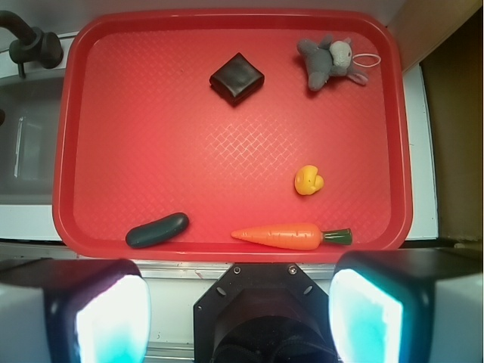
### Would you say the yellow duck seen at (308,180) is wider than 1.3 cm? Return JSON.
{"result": true}

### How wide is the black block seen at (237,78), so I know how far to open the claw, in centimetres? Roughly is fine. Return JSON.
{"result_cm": 5}

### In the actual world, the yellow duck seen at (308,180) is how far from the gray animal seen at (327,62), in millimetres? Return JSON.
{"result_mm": 141}

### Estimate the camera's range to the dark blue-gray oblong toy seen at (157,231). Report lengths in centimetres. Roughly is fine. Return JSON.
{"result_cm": 26}

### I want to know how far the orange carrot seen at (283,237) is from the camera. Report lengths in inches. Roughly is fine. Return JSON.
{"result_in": 10}

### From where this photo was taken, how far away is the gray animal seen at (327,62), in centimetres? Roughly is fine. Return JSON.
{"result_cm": 28}

